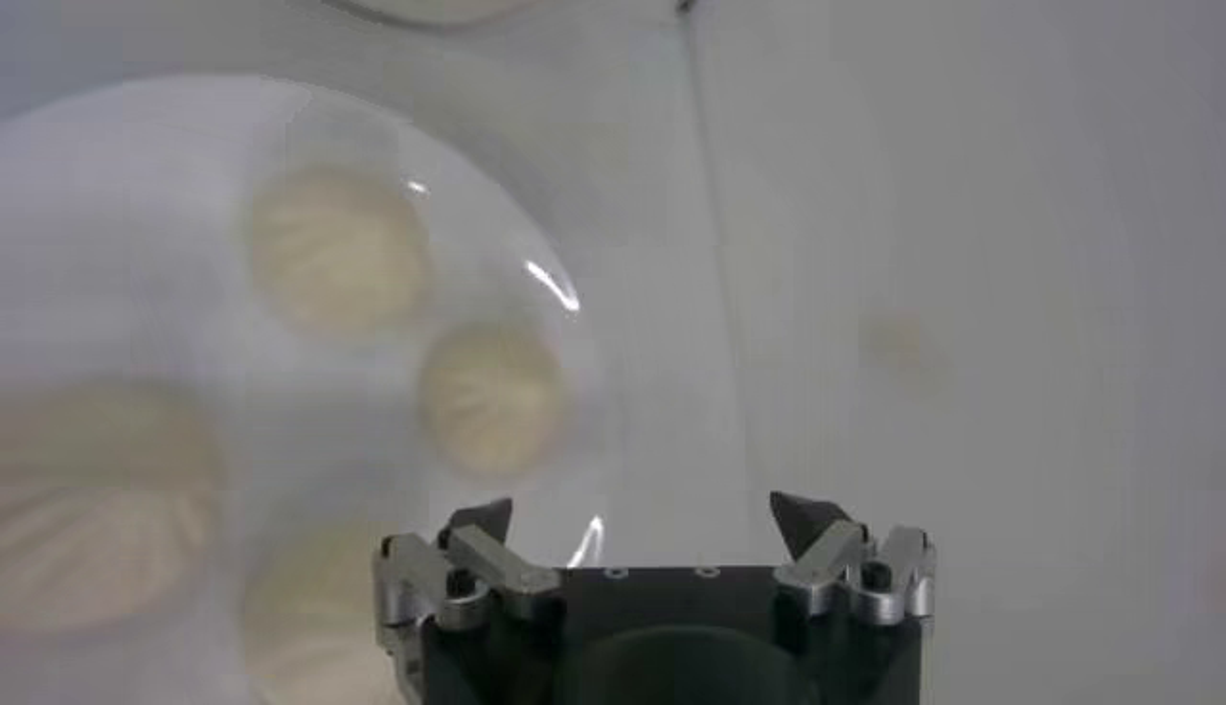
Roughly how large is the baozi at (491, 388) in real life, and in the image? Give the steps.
Physical span ≈ 8.6 cm
Edge pixels: (491, 322), (491, 476)
Span in the image = 476 − 322 = 154 px
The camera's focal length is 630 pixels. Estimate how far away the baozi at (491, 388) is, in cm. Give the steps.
Depth = focal length × physical span ÷ span in the image = 630 × 8.6 ÷ 154 = 35.2 cm
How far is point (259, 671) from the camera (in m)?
0.251
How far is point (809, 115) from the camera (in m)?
0.512
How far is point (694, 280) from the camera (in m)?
0.522
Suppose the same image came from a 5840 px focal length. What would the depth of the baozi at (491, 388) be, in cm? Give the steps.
Depth = focal length × physical span ÷ span in the image = 5840 × 8.6 ÷ 154 = 326.1 cm
